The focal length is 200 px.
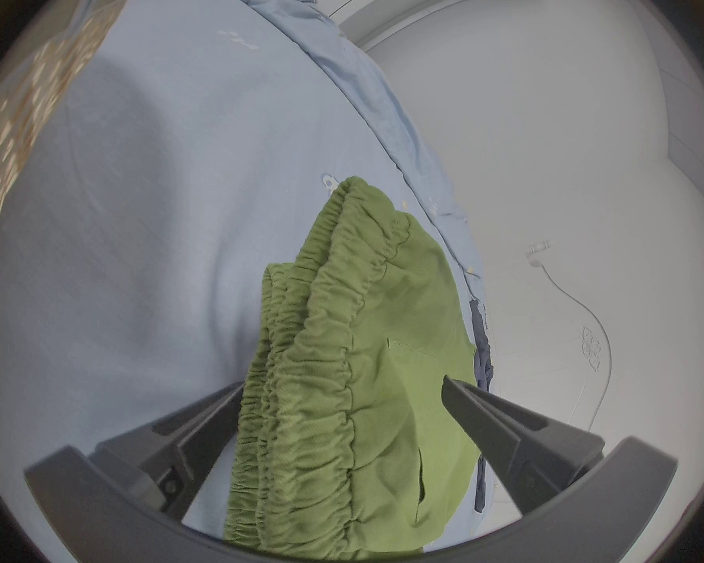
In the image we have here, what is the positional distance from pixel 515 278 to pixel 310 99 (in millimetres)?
1384

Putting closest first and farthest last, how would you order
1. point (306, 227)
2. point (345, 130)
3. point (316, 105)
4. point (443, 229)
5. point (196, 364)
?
point (196, 364) → point (306, 227) → point (316, 105) → point (345, 130) → point (443, 229)

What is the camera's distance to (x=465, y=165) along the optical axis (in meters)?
1.230

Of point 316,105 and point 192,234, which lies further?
point 316,105

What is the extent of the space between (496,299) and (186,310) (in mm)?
1381

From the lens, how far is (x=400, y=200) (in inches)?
12.68

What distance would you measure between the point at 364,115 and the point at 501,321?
118.8cm

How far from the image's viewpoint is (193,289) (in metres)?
0.067

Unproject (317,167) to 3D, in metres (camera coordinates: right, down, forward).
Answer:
(-0.029, -0.096, 0.157)

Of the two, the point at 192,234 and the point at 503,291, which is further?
the point at 503,291

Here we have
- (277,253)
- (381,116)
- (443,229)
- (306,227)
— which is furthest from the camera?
(443,229)

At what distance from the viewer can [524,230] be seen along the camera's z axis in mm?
1165

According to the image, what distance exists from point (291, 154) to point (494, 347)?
1233mm

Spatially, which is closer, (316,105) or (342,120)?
(316,105)

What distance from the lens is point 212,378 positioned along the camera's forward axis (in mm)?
63

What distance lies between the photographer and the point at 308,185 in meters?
0.142

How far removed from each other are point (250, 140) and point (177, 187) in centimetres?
6.4

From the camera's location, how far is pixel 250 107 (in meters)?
0.113

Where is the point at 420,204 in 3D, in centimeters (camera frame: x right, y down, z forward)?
(16.0, -18.1, 44.6)

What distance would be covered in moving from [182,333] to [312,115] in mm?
230

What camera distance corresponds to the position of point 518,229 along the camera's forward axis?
120.3 centimetres

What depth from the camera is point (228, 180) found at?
3.54 inches

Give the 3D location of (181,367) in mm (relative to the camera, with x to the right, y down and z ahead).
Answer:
(-61, 31, 56)
